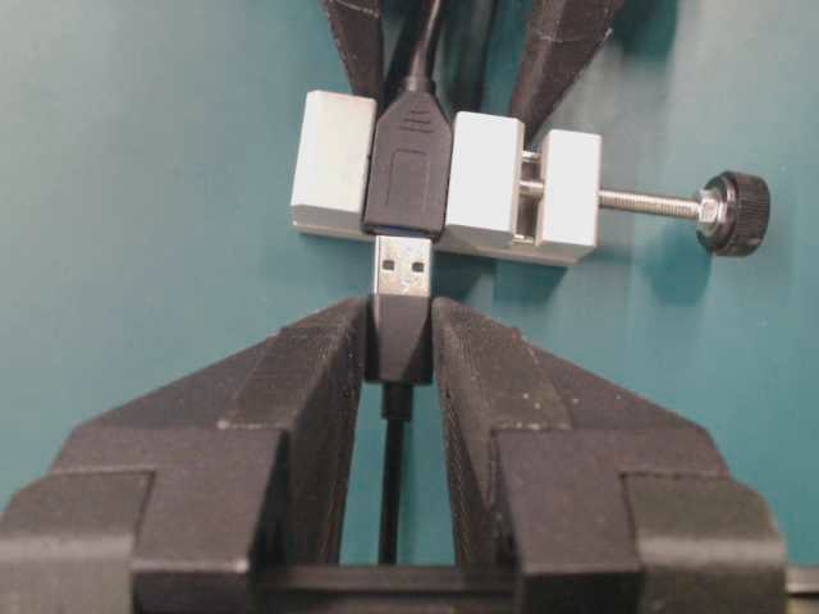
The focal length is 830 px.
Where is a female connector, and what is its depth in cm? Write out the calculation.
Location: (407, 173)
Edge pixels: (402, 232), (416, 90)
Size in pixels = √((416 - 402)² + (232 - 90)²) = 143 px
Physical size ≈ 2.9 cm
Distance from the camera = focal length × physical size / size in pixels = 830 × 2.9 / 143 = 16.8 cm
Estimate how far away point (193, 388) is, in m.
0.101
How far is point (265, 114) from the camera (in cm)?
19.0
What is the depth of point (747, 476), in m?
0.186
